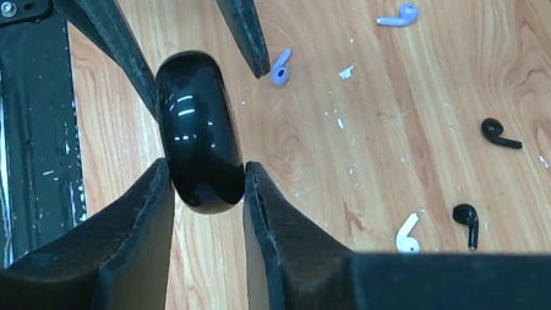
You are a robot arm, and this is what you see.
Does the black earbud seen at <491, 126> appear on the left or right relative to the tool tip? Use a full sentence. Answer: The black earbud seen at <491, 126> is positioned to the gripper's right.
